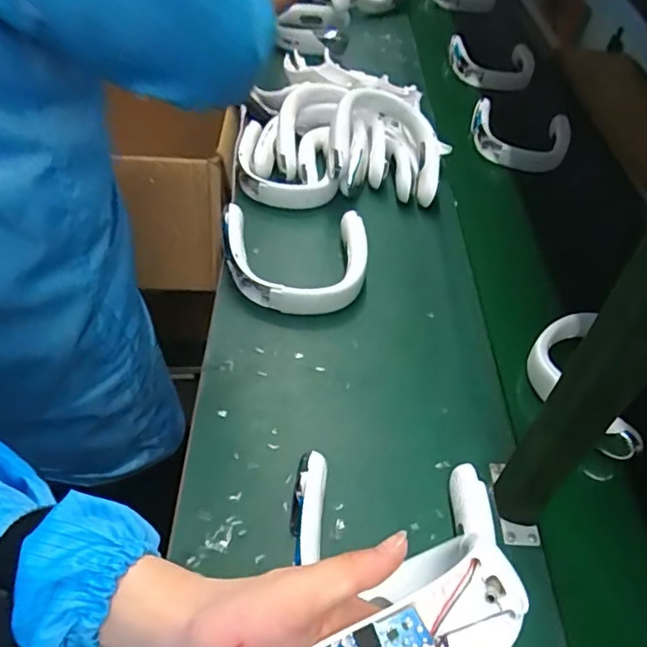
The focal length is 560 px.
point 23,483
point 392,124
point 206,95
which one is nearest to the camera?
point 23,483

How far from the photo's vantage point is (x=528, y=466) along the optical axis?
522mm

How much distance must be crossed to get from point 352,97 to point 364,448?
69.4 centimetres

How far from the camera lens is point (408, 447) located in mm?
655

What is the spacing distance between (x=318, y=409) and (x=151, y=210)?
45.8cm

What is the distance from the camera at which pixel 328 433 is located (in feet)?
2.19

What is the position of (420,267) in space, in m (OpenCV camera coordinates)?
(0.158, -0.089, 0.906)

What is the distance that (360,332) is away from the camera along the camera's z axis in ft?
2.60

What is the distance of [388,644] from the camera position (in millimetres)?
227

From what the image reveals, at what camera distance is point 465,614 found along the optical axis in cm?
24.7

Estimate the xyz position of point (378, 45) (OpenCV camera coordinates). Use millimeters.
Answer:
(148, -726, 1540)

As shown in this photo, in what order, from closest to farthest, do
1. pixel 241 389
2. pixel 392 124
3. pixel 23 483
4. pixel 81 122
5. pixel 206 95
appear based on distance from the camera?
pixel 23 483, pixel 206 95, pixel 81 122, pixel 241 389, pixel 392 124

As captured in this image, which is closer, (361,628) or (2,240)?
(361,628)

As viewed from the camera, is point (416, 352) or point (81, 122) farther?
point (416, 352)

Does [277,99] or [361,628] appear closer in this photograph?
[361,628]

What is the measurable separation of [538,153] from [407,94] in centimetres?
29.1

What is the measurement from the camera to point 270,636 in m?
0.21

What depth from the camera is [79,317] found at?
0.60m

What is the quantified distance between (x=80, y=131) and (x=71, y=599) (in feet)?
1.40

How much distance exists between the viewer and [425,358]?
755 mm

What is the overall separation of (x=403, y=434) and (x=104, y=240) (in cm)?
39.5

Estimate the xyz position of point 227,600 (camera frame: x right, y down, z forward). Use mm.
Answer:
(-39, 112, 221)

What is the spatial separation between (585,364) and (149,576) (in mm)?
361
